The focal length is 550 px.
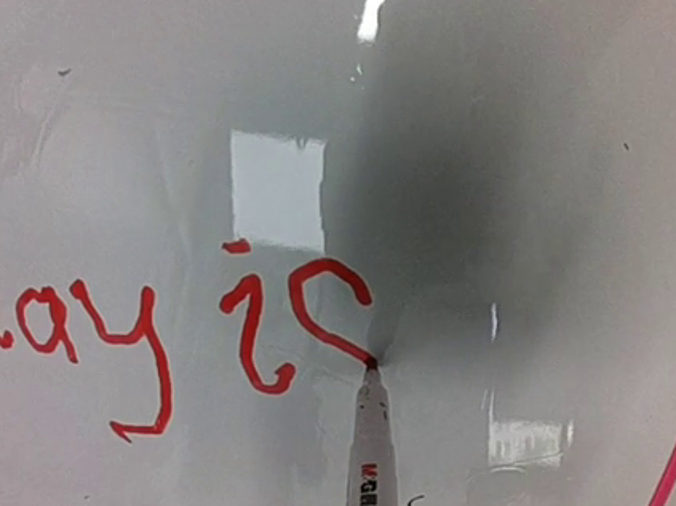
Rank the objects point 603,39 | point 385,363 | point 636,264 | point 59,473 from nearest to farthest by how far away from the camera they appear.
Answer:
1. point 603,39
2. point 636,264
3. point 385,363
4. point 59,473

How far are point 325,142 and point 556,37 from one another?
60mm

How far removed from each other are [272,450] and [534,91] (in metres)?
0.133

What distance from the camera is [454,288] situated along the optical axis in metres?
0.140

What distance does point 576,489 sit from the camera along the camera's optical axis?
163mm

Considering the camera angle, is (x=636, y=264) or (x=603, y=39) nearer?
(x=603, y=39)

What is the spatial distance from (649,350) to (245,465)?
135 mm

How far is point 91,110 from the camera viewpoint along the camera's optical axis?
0.444 ft

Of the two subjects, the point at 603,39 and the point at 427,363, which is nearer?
the point at 603,39

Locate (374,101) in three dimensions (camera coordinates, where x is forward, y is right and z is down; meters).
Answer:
(0.125, 0.008, -0.035)

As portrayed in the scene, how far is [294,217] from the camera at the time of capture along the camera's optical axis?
0.139 metres

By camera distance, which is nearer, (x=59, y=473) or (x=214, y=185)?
(x=214, y=185)

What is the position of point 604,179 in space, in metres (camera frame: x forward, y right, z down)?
(0.123, 0.065, -0.018)

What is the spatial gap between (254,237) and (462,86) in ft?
0.212

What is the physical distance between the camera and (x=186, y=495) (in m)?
0.187

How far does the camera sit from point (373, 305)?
0.478 ft

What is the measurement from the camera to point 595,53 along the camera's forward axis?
11.2 cm

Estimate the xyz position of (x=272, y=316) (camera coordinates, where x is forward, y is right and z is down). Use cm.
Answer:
(15.1, -1.8, 1.8)

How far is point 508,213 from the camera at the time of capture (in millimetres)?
131

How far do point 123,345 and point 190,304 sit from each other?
0.103ft

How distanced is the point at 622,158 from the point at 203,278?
0.377 ft

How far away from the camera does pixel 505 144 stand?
0.408ft

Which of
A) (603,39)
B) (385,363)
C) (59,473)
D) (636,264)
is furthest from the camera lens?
(59,473)
